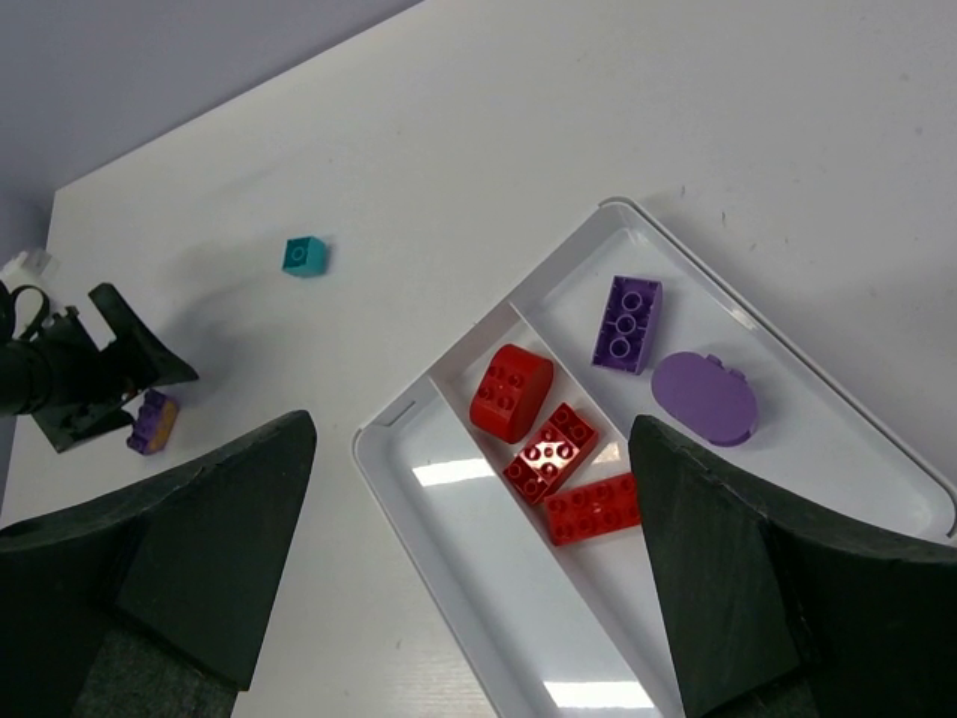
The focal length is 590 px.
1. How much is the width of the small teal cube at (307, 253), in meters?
0.039 m
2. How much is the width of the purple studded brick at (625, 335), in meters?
0.034 m
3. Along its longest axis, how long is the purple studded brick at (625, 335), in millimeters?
61 mm
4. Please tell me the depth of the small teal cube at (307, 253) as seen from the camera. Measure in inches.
20.9 in
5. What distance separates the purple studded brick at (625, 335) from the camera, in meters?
0.381 m
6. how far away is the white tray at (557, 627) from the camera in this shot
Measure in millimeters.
373 mm
